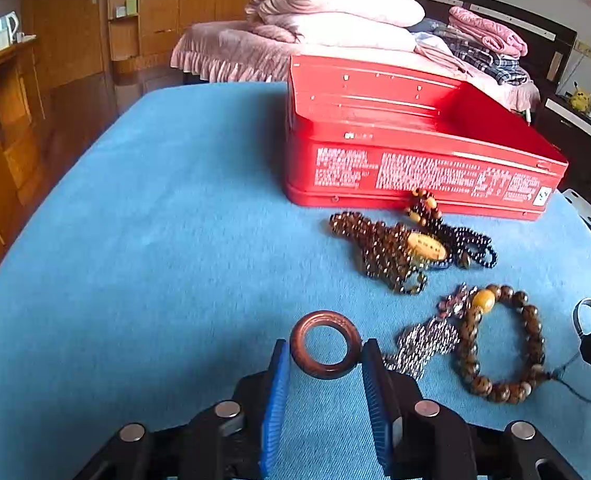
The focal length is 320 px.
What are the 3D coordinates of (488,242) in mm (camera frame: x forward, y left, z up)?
(202, -138, 1)

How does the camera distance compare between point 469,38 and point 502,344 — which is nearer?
point 502,344

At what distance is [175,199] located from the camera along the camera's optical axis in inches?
9.01

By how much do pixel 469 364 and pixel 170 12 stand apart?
3460mm

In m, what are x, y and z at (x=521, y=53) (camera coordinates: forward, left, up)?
(1.236, -1.207, 1.088)

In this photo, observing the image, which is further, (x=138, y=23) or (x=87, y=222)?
(x=138, y=23)

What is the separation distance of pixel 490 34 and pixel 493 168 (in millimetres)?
1698

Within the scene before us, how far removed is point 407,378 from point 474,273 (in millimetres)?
135

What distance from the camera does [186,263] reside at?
0.184 m

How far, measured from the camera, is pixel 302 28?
0.967 metres

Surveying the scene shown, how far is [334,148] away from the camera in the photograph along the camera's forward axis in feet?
0.647

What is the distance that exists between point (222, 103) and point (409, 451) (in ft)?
1.336

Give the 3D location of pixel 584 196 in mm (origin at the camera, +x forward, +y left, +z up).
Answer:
(1358, -1745, 320)

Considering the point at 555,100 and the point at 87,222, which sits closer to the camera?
the point at 87,222

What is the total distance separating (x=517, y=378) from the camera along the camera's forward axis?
0.431ft

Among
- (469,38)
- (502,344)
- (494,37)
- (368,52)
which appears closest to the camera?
(502,344)

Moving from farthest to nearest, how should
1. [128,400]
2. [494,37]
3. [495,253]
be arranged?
[494,37], [495,253], [128,400]

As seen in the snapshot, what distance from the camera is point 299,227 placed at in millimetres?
211

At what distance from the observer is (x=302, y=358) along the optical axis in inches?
4.68

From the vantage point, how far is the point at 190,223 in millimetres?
211

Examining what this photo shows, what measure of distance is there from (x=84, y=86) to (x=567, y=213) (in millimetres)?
3603

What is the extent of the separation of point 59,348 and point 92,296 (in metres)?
0.039

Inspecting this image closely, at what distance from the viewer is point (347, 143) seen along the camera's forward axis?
7.65 inches
